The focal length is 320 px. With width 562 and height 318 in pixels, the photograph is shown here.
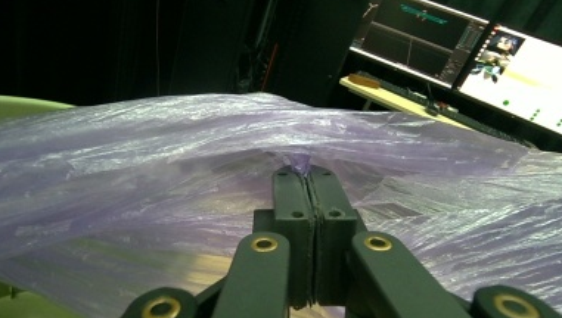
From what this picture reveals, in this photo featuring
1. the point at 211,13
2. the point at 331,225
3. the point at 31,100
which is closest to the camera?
the point at 331,225

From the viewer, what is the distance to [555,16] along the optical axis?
5.219 feet

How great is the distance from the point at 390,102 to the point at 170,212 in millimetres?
1448

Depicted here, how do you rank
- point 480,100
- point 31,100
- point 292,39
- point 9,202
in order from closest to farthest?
point 9,202, point 31,100, point 480,100, point 292,39

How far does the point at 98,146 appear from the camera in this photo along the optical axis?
0.463 ft

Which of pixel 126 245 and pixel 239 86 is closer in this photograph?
pixel 126 245

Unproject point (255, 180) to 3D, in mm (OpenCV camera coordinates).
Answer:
(-10, 9, 130)

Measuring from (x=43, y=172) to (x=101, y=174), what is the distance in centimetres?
2.6

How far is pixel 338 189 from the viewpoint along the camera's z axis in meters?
0.092

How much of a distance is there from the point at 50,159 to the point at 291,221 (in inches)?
4.63

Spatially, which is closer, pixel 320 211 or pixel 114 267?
pixel 320 211

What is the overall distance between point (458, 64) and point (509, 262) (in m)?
1.801

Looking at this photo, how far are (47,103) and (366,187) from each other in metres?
0.246

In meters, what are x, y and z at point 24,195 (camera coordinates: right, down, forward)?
(-0.103, 0.015, 0.126)

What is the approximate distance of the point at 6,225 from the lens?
0.398 ft

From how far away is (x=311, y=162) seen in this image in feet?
0.428

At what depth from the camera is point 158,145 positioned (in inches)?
5.48

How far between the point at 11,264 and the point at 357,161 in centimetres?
14.9

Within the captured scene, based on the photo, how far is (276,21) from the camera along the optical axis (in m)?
1.992

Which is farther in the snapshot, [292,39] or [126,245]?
[292,39]

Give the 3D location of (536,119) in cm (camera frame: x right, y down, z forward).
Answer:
(124.0, -18.9, 158.0)

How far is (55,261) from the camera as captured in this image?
13.1 centimetres

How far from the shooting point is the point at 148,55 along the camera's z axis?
1464 mm
